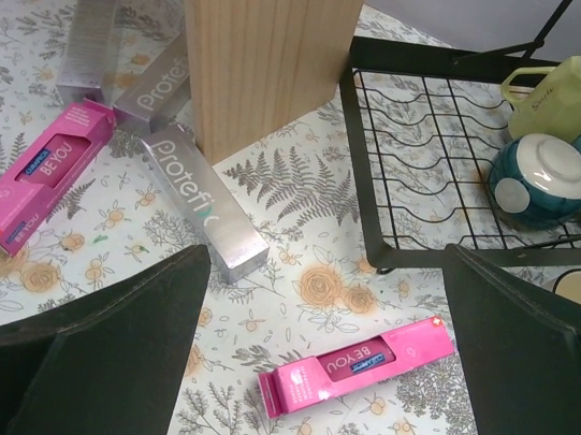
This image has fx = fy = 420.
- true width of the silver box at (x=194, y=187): 4 centimetres
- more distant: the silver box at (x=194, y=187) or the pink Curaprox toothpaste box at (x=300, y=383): The silver box
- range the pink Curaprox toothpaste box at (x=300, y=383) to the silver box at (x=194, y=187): 20 centimetres
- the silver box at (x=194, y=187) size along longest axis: 17 centimetres
